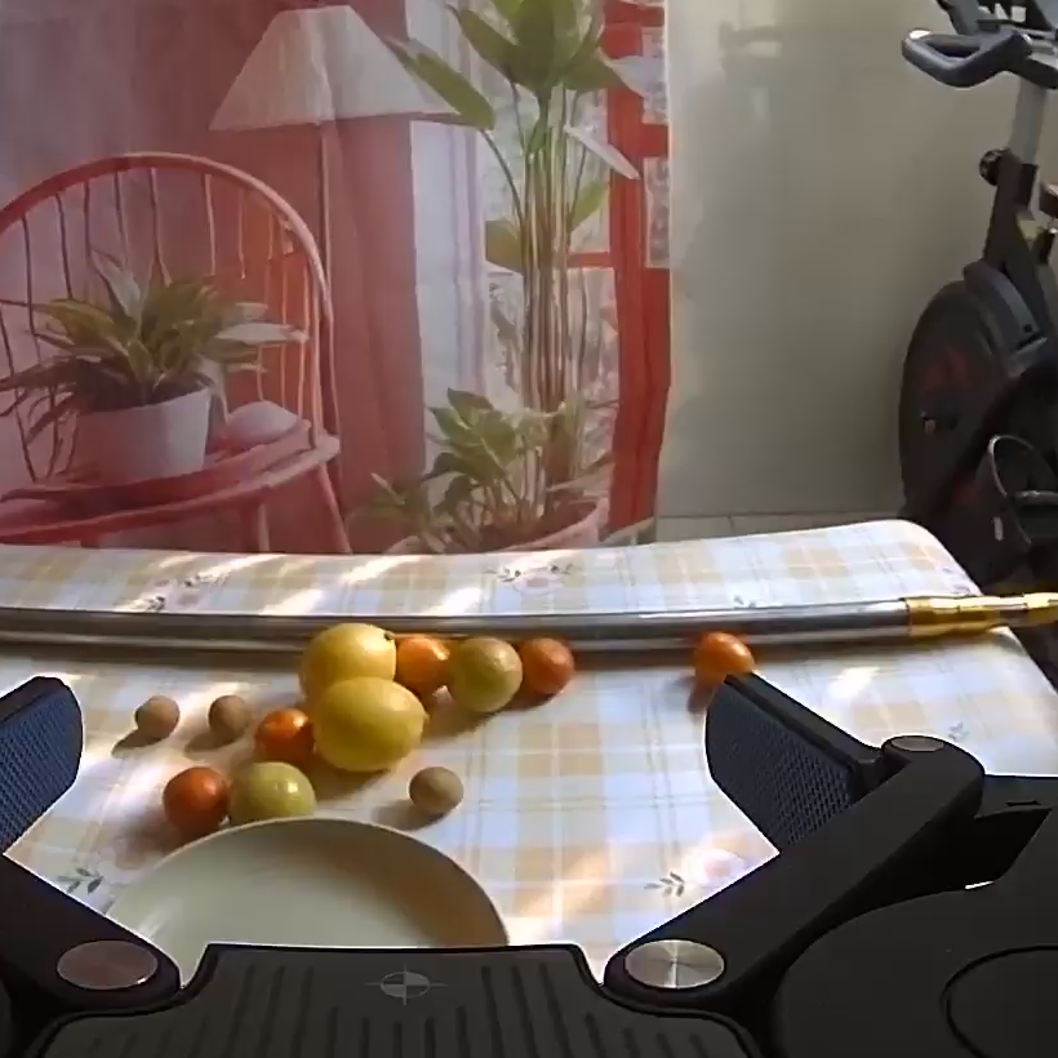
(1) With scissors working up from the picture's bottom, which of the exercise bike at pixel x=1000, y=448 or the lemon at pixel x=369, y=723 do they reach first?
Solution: the lemon
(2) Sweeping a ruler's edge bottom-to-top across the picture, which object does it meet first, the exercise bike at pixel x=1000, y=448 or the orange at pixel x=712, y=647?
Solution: the orange
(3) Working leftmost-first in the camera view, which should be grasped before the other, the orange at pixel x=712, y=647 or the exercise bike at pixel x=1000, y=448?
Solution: the orange
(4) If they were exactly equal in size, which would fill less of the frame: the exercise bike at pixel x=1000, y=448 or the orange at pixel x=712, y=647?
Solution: the exercise bike
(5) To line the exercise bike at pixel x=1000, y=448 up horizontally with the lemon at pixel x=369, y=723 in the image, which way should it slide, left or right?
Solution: left
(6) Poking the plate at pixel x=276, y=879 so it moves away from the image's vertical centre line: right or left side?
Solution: right
